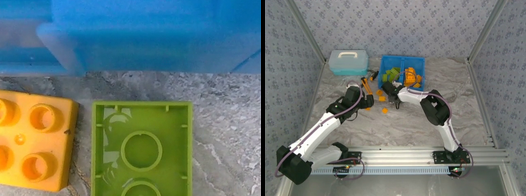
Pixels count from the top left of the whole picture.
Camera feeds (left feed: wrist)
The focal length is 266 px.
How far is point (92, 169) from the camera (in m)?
0.085
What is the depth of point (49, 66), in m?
0.074
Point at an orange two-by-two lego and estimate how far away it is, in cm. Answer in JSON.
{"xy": [22, 148], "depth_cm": 8.9}
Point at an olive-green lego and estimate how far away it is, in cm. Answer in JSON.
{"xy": [140, 192], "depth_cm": 8.7}
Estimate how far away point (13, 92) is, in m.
0.090
